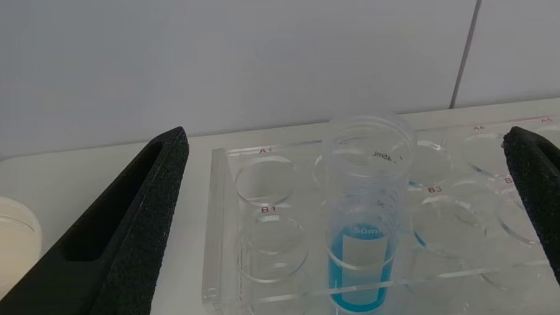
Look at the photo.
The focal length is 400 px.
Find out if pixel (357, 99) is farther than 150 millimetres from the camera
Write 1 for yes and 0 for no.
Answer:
1
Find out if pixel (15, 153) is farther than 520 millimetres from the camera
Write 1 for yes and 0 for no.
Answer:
0
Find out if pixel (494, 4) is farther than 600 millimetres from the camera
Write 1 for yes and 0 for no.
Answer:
0
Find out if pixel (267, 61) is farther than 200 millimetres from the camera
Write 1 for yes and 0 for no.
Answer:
1
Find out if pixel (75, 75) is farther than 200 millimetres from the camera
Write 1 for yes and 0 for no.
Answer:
1
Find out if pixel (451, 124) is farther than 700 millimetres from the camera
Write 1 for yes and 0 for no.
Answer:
0
